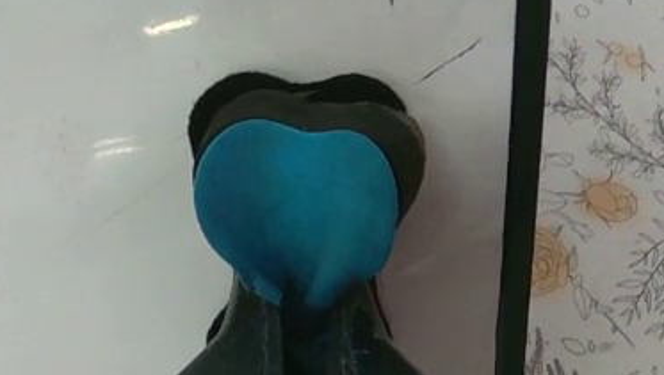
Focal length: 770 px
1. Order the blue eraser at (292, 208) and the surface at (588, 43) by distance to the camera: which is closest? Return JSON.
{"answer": "blue eraser at (292, 208)"}
